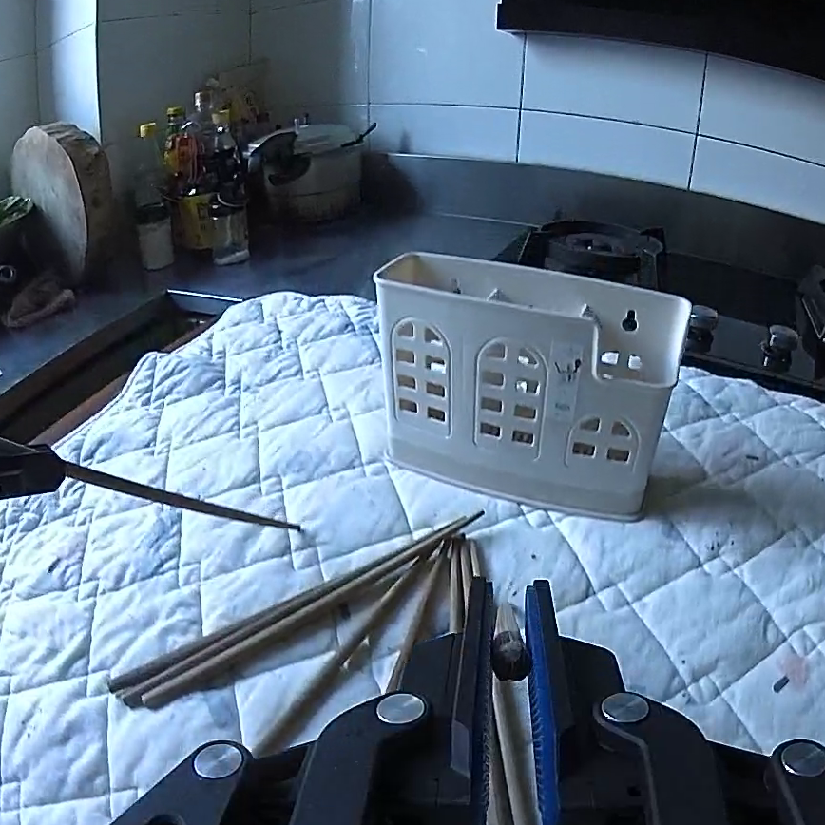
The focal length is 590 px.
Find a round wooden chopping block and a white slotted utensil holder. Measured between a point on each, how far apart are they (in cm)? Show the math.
Round wooden chopping block: pixel (62, 169), depth ≈ 63.3 cm
White slotted utensil holder: pixel (531, 384), depth ≈ 35.2 cm
Gap across the image ≈ 79.5 cm
Depth gap = 63.3 − 35.2 = 28.1 cm
Total distance = √(gap across the image² + depth gap²) = √(79.5² + 28.1²) = 84.3 cm
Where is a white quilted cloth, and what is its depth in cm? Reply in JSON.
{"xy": [758, 603], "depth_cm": 33.6}
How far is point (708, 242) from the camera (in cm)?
96.6
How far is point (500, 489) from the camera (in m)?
0.404
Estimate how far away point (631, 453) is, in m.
0.364
